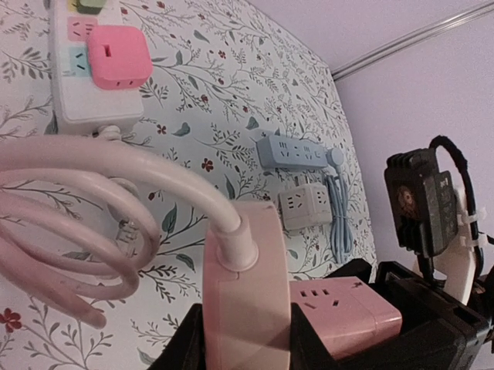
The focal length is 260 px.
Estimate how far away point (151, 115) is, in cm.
26.6
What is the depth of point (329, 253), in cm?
45.4
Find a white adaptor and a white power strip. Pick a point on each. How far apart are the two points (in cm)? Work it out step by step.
White adaptor: at (306, 207), depth ≈ 34.9 cm
White power strip: at (86, 107), depth ≈ 18.4 cm
Offset in the image plane ≈ 23.3 cm
Depth offset = 34.9 - 18.4 = 16.5 cm
Total distance = √(offset in the image plane² + depth offset²) = √(23.3² + 16.5²) = 28.6 cm
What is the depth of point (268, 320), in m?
0.07
